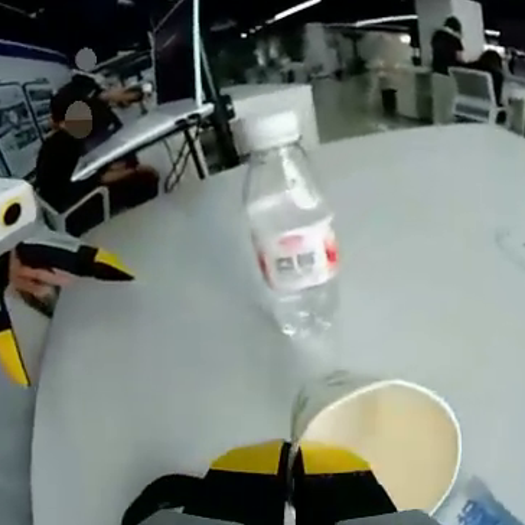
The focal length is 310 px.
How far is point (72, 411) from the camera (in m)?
0.236
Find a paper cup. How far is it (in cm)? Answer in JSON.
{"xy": [397, 450], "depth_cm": 10.7}
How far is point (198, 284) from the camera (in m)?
0.333
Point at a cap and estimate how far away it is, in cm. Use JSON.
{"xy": [274, 130], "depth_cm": 14.2}
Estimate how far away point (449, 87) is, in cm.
210.8
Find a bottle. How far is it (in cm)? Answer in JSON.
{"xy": [290, 219], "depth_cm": 17.1}
